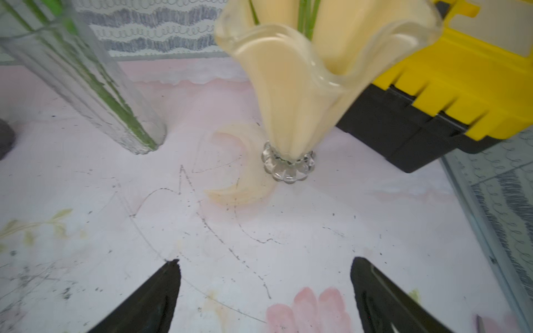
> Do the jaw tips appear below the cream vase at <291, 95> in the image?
Yes.
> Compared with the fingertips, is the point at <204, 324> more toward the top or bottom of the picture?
The point at <204, 324> is closer to the bottom edge than the fingertips.
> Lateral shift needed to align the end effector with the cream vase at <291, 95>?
Around 0.019m right.
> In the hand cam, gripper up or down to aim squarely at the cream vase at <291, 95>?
Camera frame says up.
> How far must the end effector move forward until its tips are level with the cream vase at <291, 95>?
The cream vase at <291, 95> is 0.083m ahead.
